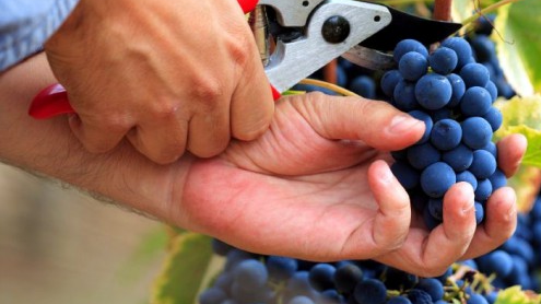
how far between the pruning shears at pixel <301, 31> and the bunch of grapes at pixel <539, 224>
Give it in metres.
My estimate is 0.253 metres.

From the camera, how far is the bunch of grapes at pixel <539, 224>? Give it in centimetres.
Depth: 76.2 centimetres.

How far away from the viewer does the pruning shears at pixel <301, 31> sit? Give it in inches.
I'd say 22.8 inches.

